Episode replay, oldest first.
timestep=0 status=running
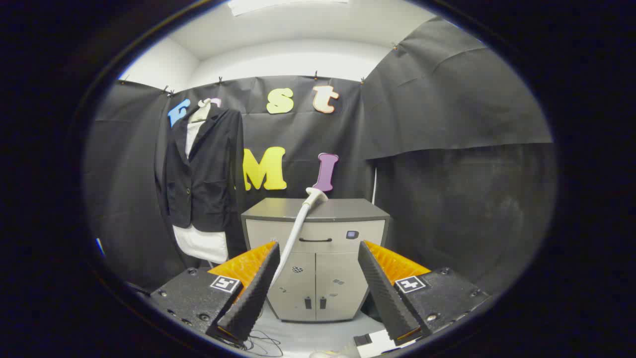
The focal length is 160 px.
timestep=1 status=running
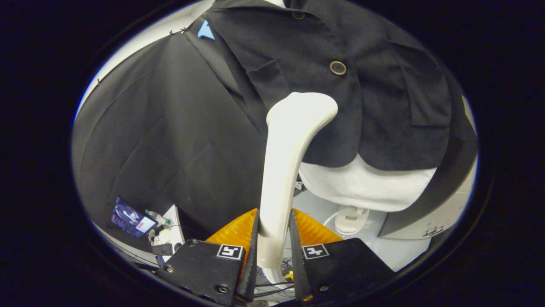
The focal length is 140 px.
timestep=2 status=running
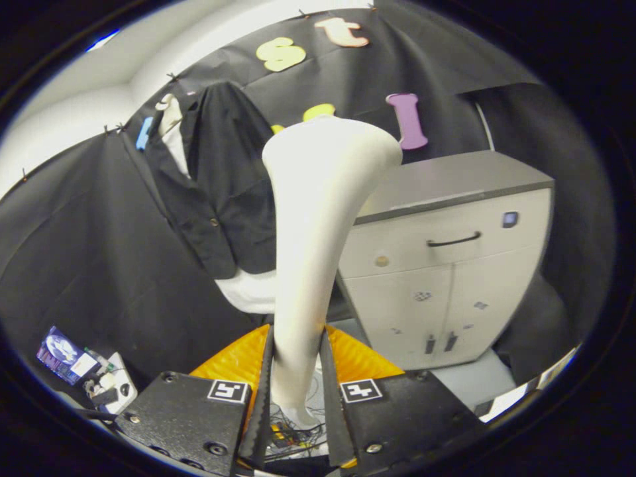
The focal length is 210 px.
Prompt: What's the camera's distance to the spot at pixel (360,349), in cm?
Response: 10.2 cm

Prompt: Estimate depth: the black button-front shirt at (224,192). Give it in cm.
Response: 44.0 cm

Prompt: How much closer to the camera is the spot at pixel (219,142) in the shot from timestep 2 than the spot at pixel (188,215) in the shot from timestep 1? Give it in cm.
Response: 46.3 cm

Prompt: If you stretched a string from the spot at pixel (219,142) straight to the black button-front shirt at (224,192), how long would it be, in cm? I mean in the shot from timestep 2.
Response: 13.6 cm

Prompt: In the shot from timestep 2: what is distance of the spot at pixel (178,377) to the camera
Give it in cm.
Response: 5.3 cm

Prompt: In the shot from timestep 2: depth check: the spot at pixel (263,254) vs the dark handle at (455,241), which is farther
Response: The spot at pixel (263,254)

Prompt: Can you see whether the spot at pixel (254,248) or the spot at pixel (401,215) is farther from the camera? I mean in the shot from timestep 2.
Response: The spot at pixel (254,248)

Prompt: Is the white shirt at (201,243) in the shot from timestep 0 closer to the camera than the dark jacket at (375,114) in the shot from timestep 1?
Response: No

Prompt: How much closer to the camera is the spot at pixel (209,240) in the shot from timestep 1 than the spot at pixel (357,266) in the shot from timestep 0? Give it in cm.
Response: 46.8 cm

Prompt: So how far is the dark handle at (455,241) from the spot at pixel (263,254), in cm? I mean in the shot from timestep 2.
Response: 40.4 cm

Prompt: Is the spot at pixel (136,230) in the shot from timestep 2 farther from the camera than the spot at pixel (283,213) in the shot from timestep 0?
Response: Yes

